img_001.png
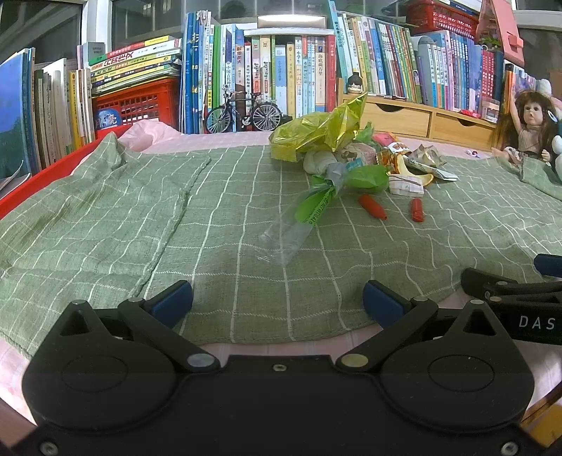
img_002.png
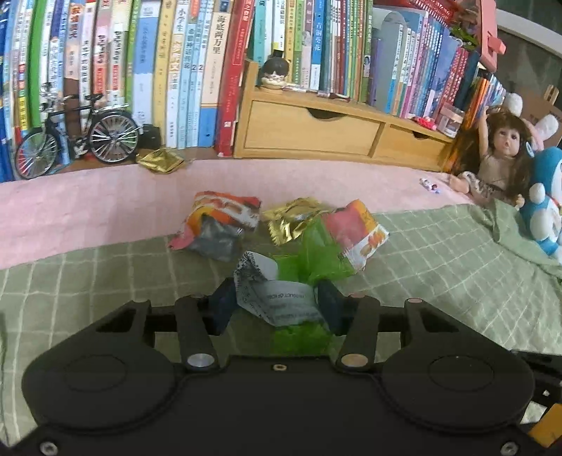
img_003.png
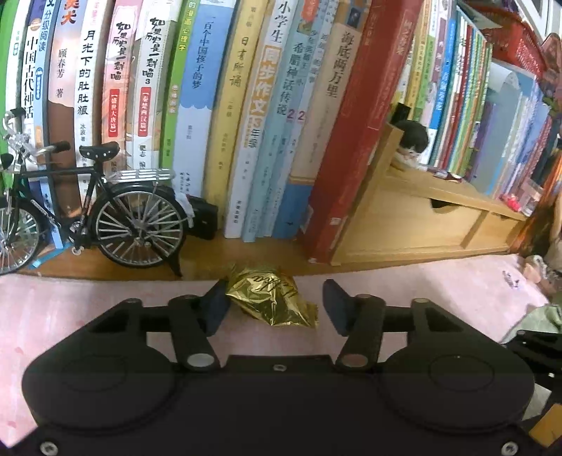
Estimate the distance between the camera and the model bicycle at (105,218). About 14.3 centimetres.
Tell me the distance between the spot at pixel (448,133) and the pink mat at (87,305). About 39.6 centimetres.
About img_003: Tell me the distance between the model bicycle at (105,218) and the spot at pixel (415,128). About 23.9 centimetres.
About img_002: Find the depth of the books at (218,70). About 28.9 centimetres.
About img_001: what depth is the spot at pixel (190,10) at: About 62.7 centimetres.
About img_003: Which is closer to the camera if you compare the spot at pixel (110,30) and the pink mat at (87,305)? The spot at pixel (110,30).
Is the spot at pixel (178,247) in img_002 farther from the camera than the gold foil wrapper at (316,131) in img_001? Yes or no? No.
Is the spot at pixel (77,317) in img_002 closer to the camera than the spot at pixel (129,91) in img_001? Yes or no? Yes.
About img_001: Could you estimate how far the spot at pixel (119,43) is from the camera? About 62.8 centimetres.
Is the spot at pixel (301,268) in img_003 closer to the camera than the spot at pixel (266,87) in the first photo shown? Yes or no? Yes.
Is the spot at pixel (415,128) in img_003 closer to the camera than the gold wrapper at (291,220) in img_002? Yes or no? Yes.
